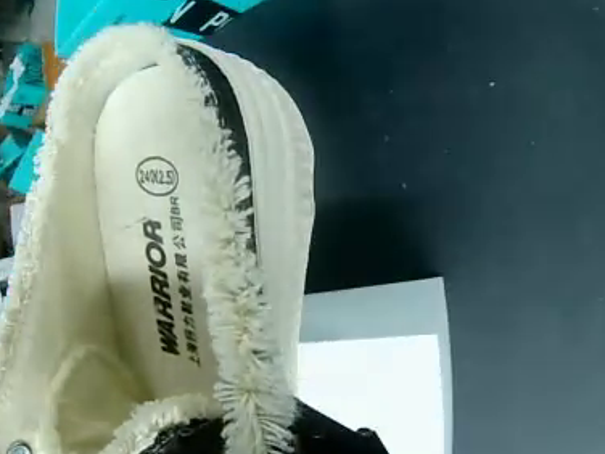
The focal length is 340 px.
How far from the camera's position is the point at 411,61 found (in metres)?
0.289

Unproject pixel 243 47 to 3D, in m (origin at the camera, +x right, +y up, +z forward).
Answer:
(-0.064, 0.215, 0.357)

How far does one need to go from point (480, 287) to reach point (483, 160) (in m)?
0.116

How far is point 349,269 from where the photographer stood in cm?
33.3

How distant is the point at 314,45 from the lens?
0.325 metres

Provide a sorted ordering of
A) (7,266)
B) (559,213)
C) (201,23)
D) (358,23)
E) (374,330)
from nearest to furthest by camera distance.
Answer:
(374,330)
(559,213)
(358,23)
(201,23)
(7,266)

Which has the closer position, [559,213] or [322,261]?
[559,213]

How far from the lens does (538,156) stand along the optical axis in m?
0.251

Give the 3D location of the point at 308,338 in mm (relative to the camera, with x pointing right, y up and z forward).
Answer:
(4, -70, 206)

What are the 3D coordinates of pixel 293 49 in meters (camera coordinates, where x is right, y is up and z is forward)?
(-0.006, 0.196, 0.335)

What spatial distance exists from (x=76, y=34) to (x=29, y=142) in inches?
47.87

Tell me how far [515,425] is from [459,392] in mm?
85

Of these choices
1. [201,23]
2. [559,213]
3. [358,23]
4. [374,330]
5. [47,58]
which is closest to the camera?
[374,330]

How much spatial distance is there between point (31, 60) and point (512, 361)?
1696 mm

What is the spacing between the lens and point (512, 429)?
267 millimetres

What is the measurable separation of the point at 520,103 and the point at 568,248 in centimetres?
13.8

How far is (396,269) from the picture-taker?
31.5cm

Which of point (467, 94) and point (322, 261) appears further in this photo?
point (322, 261)

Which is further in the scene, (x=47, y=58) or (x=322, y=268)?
(x=47, y=58)

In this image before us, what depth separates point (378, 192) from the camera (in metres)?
0.316

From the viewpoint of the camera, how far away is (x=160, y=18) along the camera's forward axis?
0.302 meters

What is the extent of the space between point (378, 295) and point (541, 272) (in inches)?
6.31

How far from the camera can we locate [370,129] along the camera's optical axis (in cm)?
31.3
